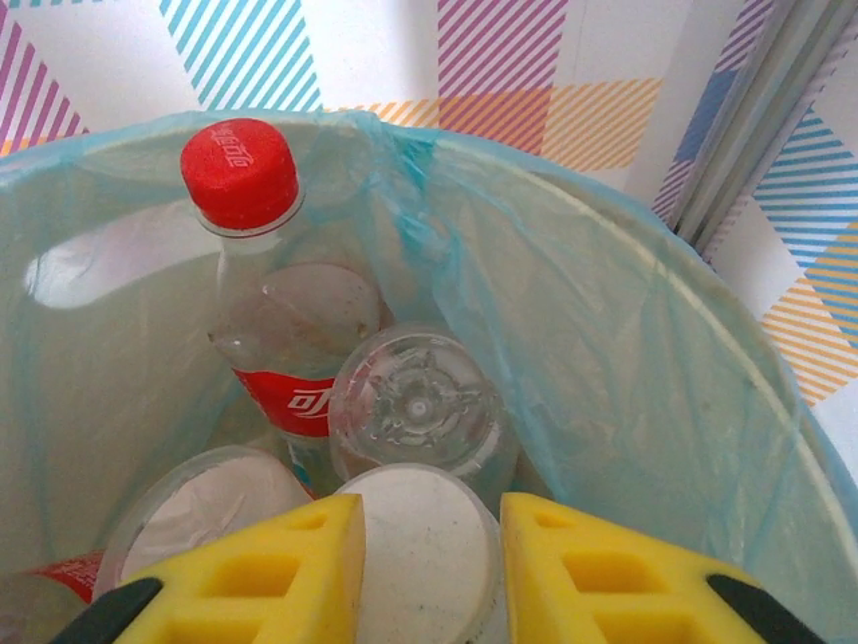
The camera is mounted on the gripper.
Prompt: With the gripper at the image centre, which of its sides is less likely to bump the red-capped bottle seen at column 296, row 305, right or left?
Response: right

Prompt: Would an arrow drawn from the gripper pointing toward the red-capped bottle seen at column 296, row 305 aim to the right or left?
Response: left

